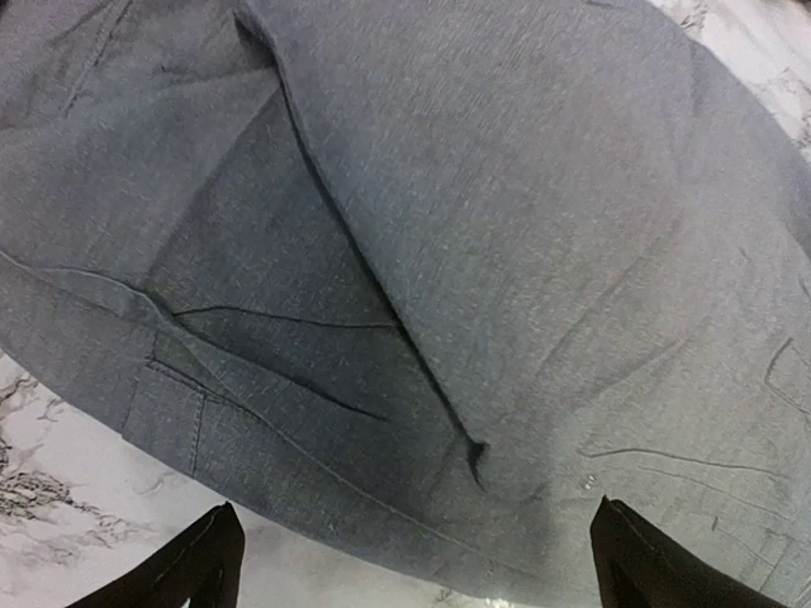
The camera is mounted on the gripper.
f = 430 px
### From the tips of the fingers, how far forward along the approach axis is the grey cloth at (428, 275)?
About 6.8 centimetres

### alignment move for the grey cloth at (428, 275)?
Right: 0.4 centimetres and up: 4.0 centimetres

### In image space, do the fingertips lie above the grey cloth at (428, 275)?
No

